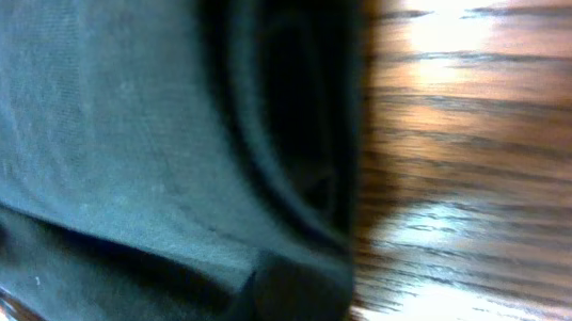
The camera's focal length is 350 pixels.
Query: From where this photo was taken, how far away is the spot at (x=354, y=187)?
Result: About 2.9 in.
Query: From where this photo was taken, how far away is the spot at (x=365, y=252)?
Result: About 3.3 in.
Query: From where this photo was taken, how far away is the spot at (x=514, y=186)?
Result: About 2.3 in.
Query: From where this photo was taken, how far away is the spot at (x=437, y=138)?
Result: About 2.4 in.
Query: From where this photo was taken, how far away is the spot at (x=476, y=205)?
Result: About 2.5 in.
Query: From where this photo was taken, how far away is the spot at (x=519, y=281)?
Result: About 2.7 in.
